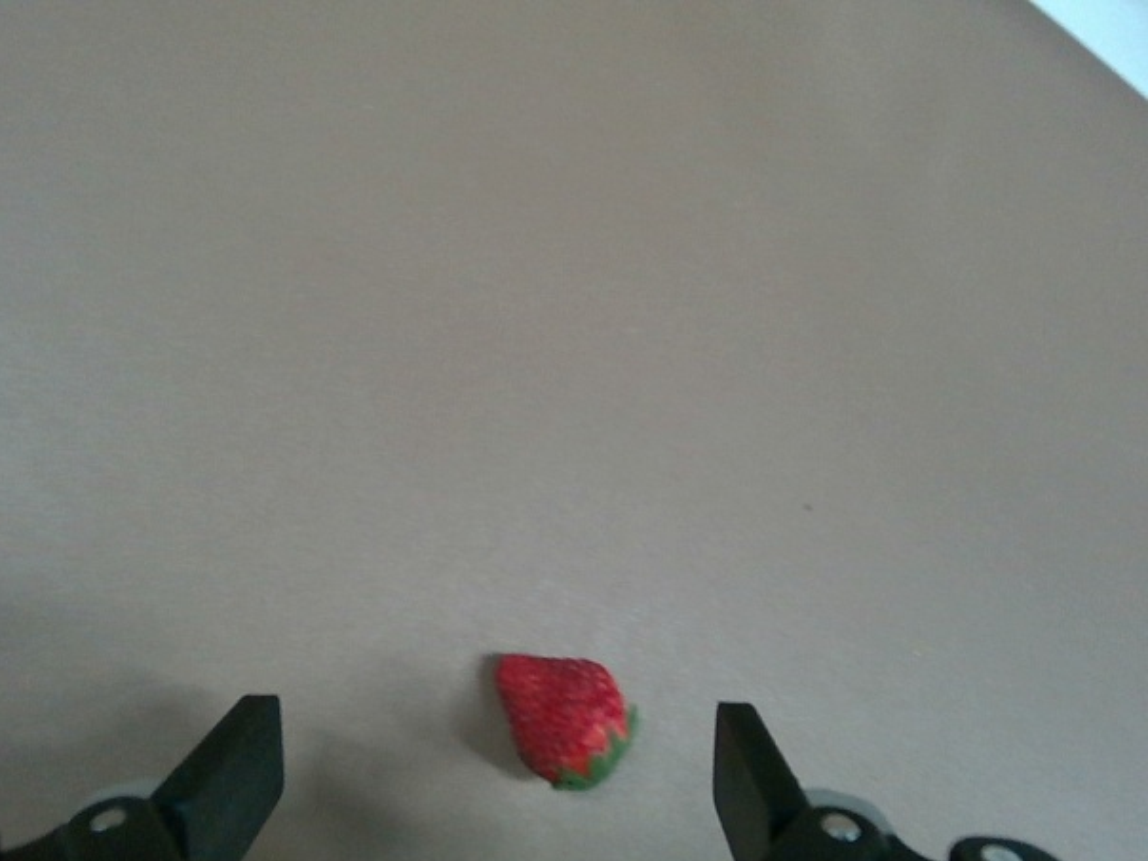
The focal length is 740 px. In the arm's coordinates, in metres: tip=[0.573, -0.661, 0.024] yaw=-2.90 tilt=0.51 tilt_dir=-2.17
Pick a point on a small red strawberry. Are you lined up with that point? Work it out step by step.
Small red strawberry: pixel (571, 721)
Spot straight below the gripper: (464, 731)
Offset right in the picture ≈ 0.019 m
Offset up in the picture ≈ 0.003 m
Picture right, in the arm's axes = (cos(yaw), sin(yaw)) = (cos(-2.90), sin(-2.90)) = (-0.971, -0.239)
Picture up, in the arm's axes = (-sin(yaw), cos(yaw)) = (0.239, -0.971)
Move = offset right × picture right + offset up × picture up = 0.019 × (-0.971, -0.239) + 0.003 × (0.239, -0.971) = (-0.018, -0.007) m
New position = tip + move = (0.573, -0.661) + (-0.018, -0.007) = (0.555, -0.668) m
Distance to move = √((-0.018)² + (-0.007)²) = 0.019 m
Lined up (within 0.02 m)? 0.019 < 0.02, so yes
